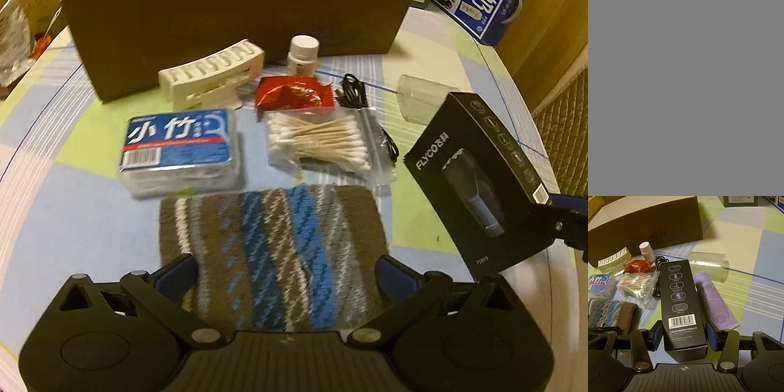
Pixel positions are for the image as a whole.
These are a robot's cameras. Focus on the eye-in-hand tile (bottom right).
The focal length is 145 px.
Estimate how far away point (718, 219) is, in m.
0.394
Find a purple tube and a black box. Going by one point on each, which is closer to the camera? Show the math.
Purple tube: at (714, 302), depth ~ 22.7 cm
Black box: at (681, 302), depth ~ 14.6 cm
Depths: 14.6 < 22.7
Closer to the camera: black box
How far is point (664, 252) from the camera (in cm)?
34.8
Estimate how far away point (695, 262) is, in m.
0.277
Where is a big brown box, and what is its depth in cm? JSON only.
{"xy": [638, 232], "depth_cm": 31.1}
